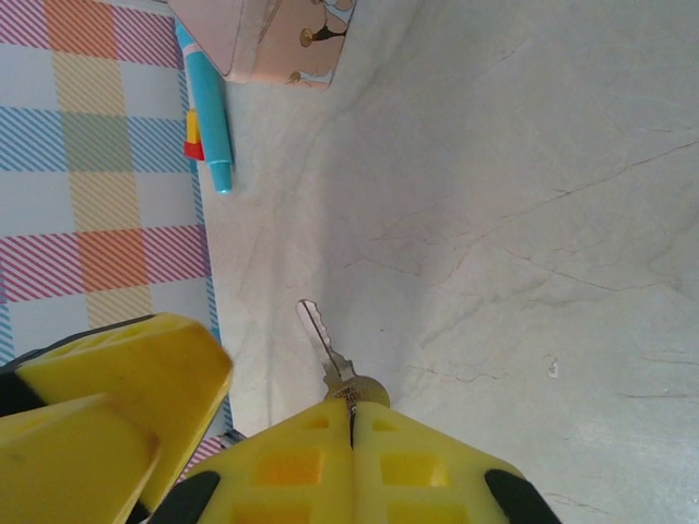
Question: Depth to the spot at 688,260, please.
[a] 17.3 cm
[b] 47.4 cm
[c] 28.6 cm
[d] 78.7 cm
Answer: [a]

Question: Is the spot at 99,381 less than 20 cm out from the lens?
[a] No
[b] Yes
Answer: [b]

Question: Would you say the spot at 576,55 or the spot at 64,504 is farther from the camera?
[a] the spot at 64,504
[b] the spot at 576,55
Answer: [b]

Question: which one is more distant the spot at 622,413 or the spot at 225,404
[a] the spot at 225,404
[b] the spot at 622,413
Answer: [a]

Question: Give me the depth of the spot at 50,154.
[a] 59.4 cm
[b] 41.9 cm
Answer: [a]

